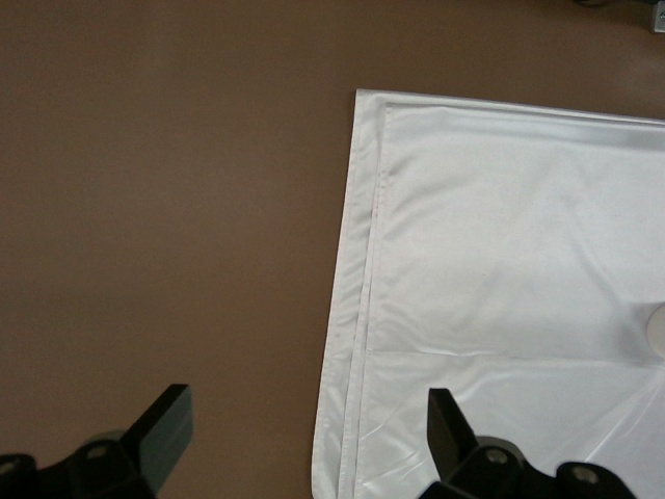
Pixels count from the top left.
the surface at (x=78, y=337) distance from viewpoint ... 0.60 meters
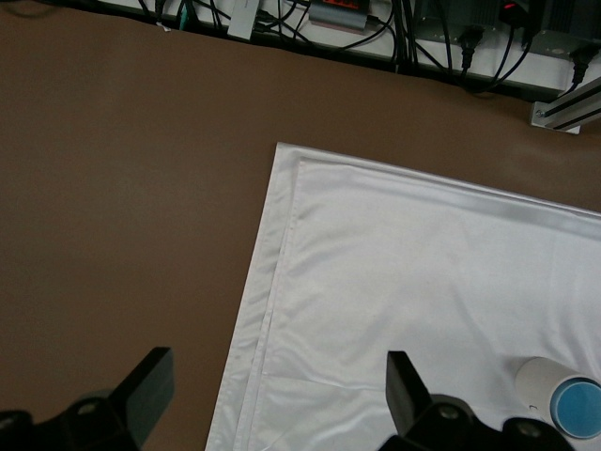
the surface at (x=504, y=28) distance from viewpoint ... 0.60 meters
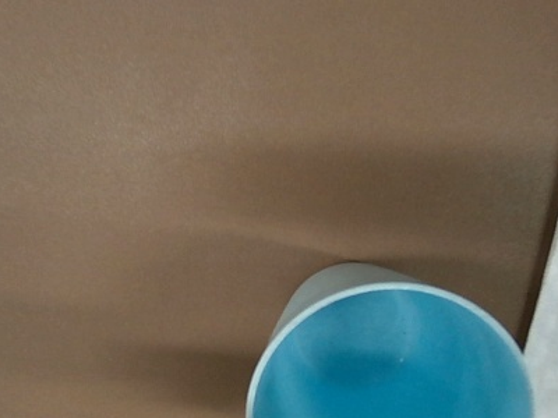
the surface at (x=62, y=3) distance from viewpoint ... 0.21 meters
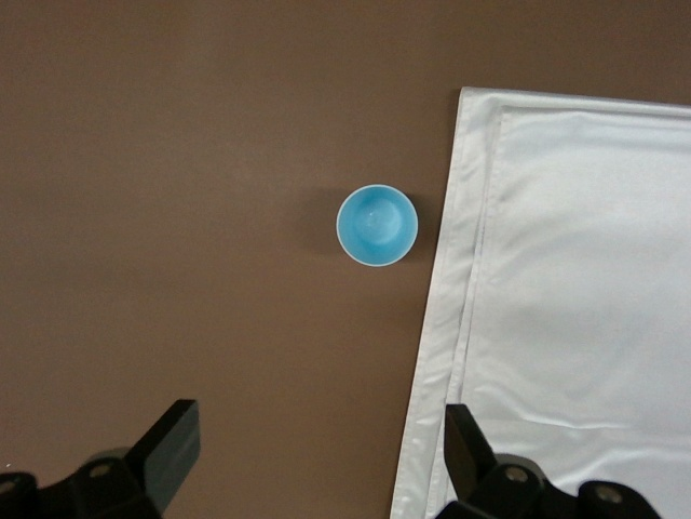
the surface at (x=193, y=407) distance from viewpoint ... 0.14 meters
